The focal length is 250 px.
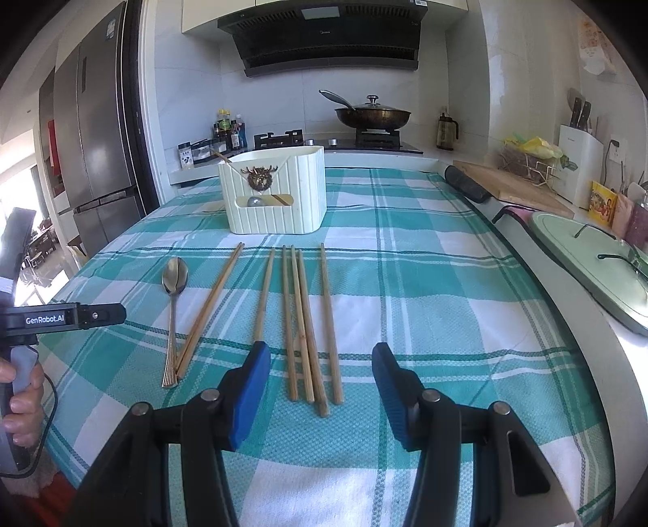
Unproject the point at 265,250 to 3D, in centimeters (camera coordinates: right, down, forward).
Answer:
(-7.8, -4.3, 35.2)

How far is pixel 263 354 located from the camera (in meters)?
0.109

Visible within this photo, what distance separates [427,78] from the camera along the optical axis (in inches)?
35.07

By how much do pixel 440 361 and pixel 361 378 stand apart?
0.070 meters

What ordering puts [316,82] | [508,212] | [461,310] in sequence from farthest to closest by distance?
[316,82], [508,212], [461,310]

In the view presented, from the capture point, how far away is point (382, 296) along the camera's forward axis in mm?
261

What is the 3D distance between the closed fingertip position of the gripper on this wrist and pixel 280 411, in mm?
74

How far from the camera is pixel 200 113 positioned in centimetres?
93.9

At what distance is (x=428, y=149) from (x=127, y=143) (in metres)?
1.303

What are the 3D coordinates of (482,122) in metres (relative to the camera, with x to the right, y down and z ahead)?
(0.626, -0.606, 0.656)

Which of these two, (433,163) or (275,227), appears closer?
(275,227)

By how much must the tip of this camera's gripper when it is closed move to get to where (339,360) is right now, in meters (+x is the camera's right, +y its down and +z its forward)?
(0.016, 0.030, 0.071)

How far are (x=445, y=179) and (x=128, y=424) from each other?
75.4cm

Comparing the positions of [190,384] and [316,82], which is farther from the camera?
[316,82]

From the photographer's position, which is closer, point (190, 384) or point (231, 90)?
point (190, 384)

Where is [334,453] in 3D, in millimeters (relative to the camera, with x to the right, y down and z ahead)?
(10, 113, 135)

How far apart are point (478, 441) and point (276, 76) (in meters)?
1.531

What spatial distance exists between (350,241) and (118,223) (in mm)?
1265

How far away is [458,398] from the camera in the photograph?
156 mm

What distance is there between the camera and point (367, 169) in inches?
28.75

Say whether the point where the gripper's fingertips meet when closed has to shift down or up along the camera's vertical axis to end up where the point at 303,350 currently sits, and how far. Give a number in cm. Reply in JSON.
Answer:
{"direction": "down", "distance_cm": 2.2}

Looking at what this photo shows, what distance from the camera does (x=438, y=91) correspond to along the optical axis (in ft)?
3.013

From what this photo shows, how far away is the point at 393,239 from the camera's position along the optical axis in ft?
1.180

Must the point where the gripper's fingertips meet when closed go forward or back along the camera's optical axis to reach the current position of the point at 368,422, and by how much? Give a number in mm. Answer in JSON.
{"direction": "forward", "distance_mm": 23}

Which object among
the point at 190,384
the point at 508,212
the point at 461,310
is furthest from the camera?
the point at 508,212

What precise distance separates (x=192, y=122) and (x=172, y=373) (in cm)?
120.3

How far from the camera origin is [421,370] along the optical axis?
18.3 centimetres
